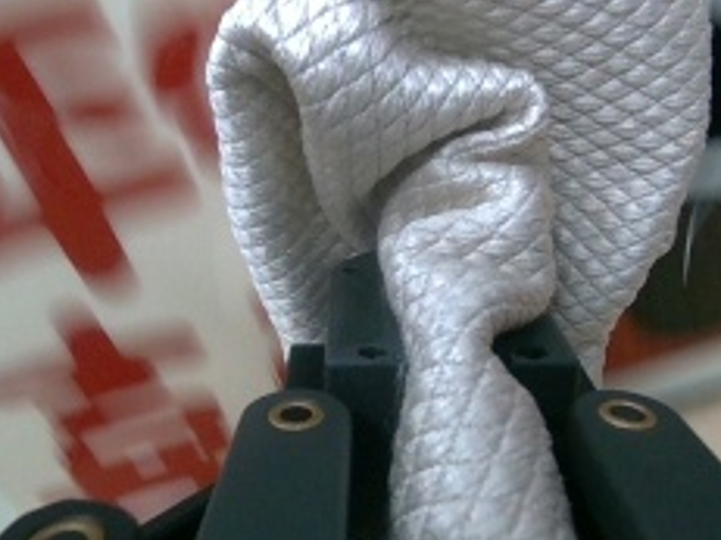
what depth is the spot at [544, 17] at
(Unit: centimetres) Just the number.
8.2
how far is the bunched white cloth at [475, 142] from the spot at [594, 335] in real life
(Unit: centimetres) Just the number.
4.0
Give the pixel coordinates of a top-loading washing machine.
Top-loading washing machine not visible.
